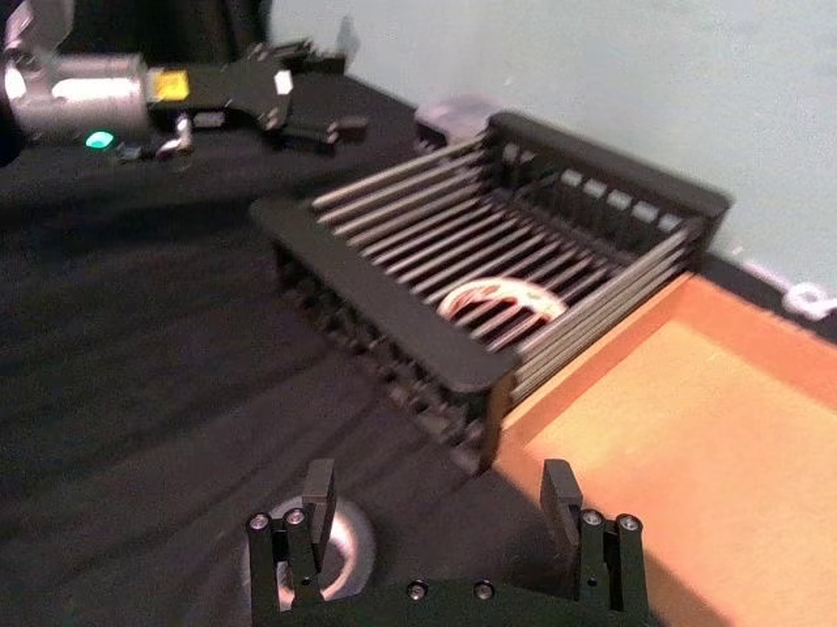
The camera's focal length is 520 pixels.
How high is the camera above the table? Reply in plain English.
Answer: It's 10.4 inches up.
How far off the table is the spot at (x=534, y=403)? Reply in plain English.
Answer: It's 1.6 inches up.
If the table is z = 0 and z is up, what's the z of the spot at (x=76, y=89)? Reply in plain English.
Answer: It's 5.8 inches up.
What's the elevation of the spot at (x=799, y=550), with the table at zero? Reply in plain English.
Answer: Its height is 0.0 inches.
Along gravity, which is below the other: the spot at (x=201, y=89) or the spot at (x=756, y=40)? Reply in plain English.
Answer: The spot at (x=201, y=89) is lower.
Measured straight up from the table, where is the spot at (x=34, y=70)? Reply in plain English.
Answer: Its height is 6.2 inches.
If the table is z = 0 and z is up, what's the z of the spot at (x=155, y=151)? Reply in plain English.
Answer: It's 3.8 inches up.
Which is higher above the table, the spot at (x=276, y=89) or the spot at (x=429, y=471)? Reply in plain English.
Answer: It's the spot at (x=276, y=89).
